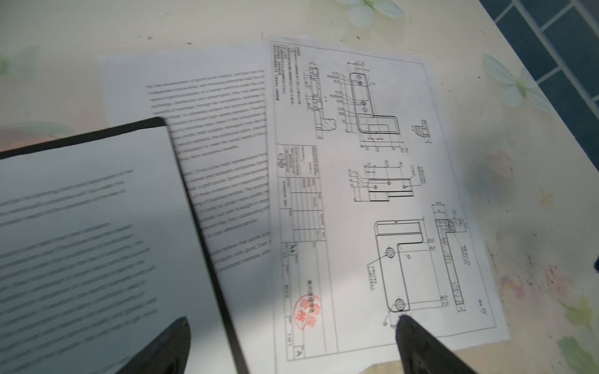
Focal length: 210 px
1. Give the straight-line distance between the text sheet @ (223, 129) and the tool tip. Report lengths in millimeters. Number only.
154
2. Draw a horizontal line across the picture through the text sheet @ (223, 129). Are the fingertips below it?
yes
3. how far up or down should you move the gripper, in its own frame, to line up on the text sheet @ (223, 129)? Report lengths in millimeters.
up by 59
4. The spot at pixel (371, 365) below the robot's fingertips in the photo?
yes
